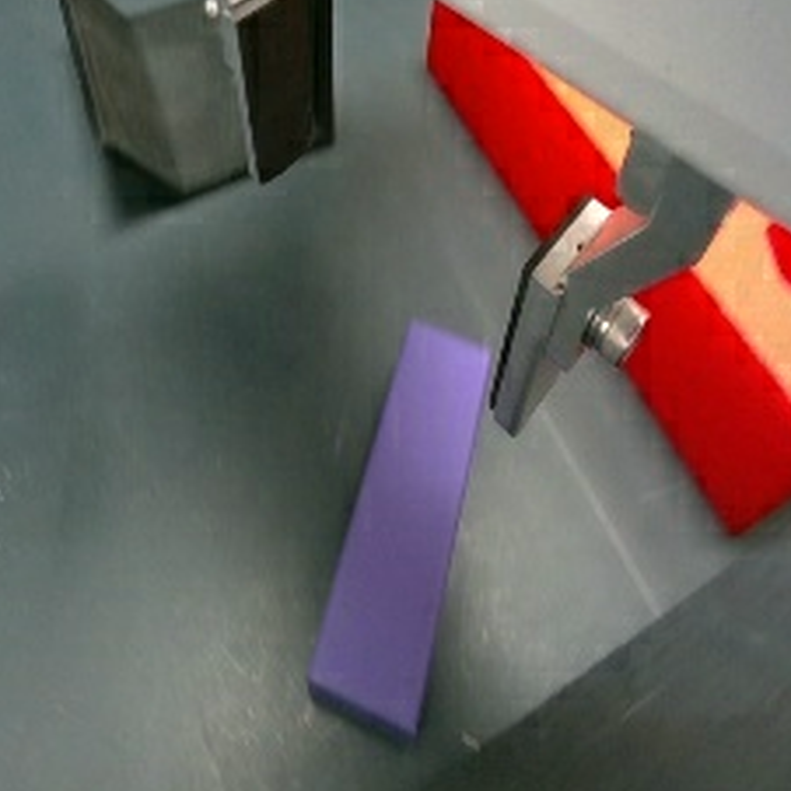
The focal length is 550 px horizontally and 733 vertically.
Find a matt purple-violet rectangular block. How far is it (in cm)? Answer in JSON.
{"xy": [376, 645], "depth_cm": 15.4}
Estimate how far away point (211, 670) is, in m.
0.17
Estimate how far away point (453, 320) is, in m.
0.23
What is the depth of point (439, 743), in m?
0.16
